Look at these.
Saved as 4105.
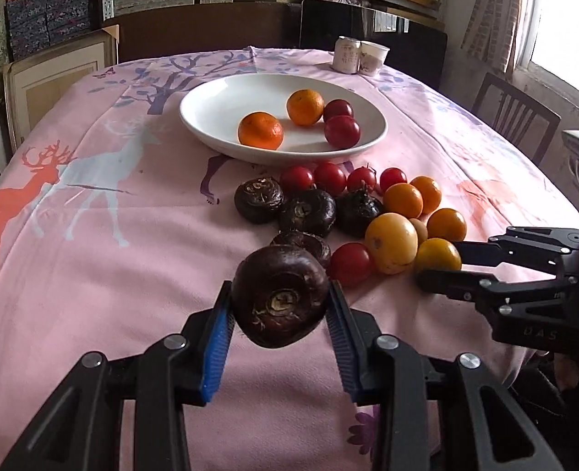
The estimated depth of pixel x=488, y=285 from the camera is 0.133 m.
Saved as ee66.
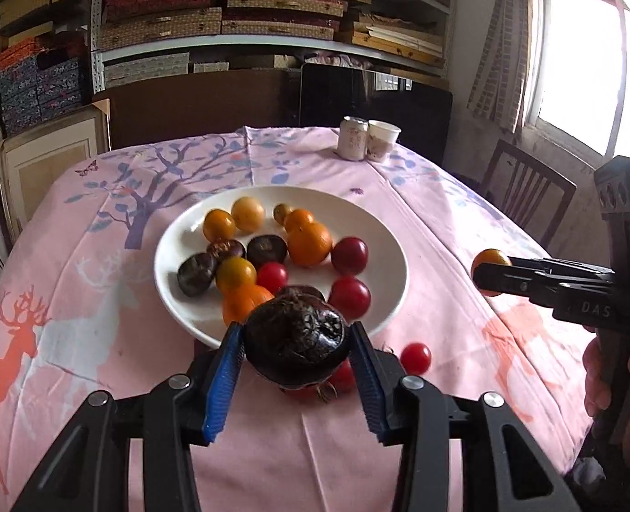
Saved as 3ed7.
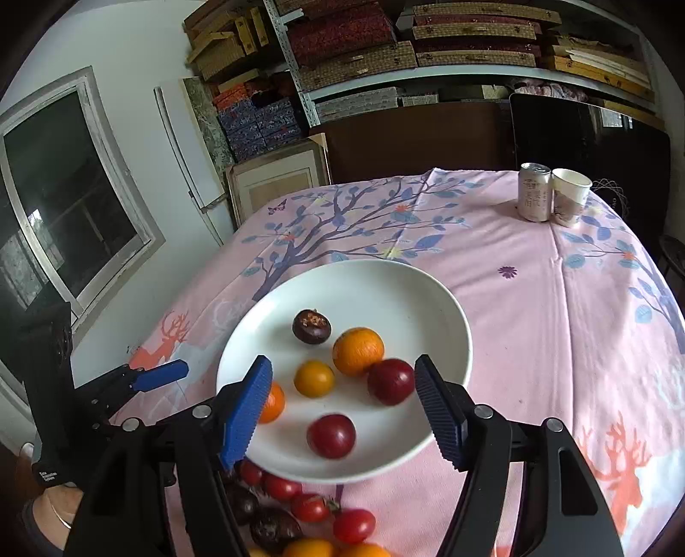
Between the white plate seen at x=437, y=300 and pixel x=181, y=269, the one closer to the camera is the white plate seen at x=437, y=300.
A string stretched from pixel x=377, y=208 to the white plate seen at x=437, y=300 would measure 0.310 m.
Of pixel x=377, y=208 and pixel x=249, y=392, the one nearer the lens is pixel x=249, y=392.
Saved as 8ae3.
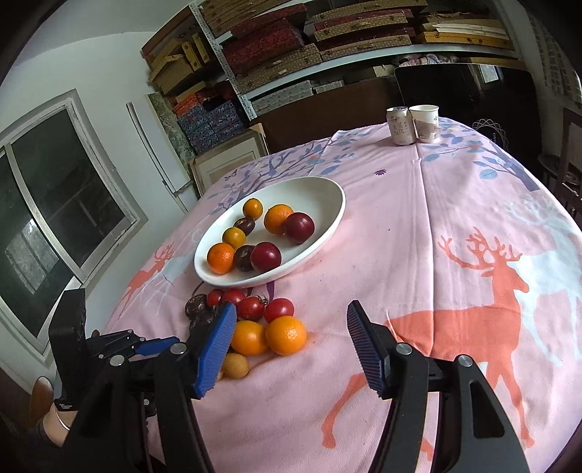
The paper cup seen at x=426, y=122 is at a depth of 0.376 m.
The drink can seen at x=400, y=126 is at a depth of 0.418 m.
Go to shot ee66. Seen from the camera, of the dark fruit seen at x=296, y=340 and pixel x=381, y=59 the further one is pixel x=381, y=59.
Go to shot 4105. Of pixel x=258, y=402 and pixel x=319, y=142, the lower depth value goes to pixel x=258, y=402.
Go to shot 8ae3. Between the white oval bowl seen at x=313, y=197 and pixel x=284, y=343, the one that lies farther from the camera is the white oval bowl seen at x=313, y=197.
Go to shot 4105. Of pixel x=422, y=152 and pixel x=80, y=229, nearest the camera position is pixel x=80, y=229.
